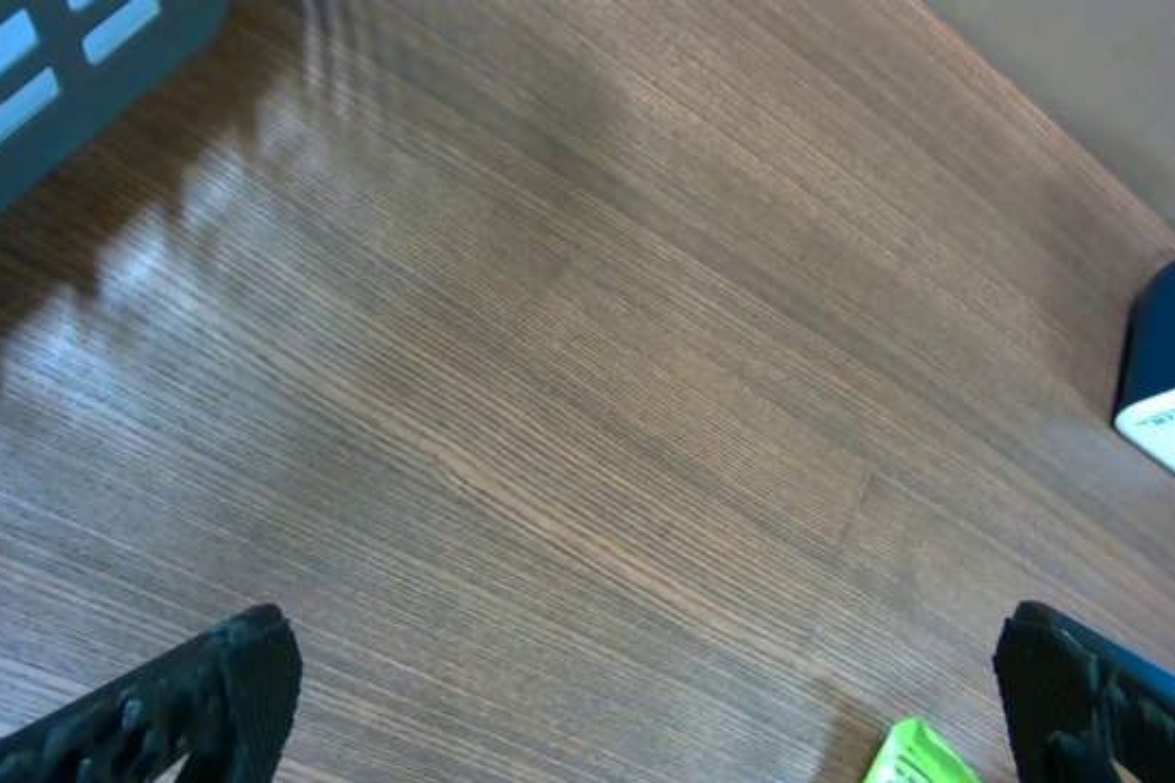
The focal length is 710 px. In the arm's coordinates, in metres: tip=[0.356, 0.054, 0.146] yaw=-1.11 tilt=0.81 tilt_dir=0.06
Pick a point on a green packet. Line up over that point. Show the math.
Green packet: pixel (908, 749)
Spot straight below the gripper: (464, 610)
Offset right in the image ≈ 0.169 m
Offset up in the image ≈ -0.051 m
Image right, in the arm's axes = (cos(yaw), sin(yaw)) = (cos(-1.11), sin(-1.11)) = (0.445, -0.896)
Image up, in the arm's axes = (-sin(yaw), cos(yaw)) = (0.896, 0.445)
Move = offset right * image right + offset up * image up = 0.169 * (0.445, -0.896) + (-0.051) * (0.896, 0.445) = (0.030, -0.174) m
Goal = tip + move = (0.356, 0.054) + (0.030, -0.174) = (0.386, -0.120) m
Length of the move = sqrt(0.030^2 + (-0.174)^2) = 0.177 m
Lined up before the move (within 0.02 m)? 0.177 >= 0.02, so no
